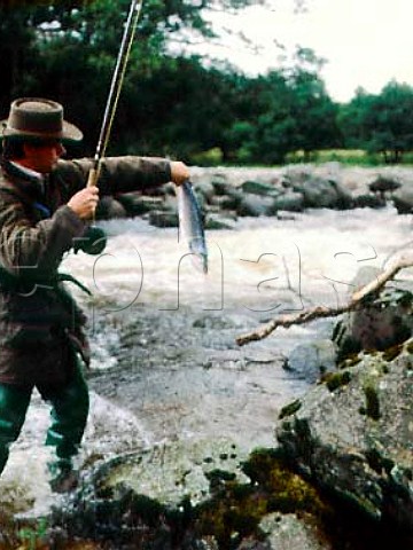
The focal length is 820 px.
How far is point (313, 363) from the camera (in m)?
5.37
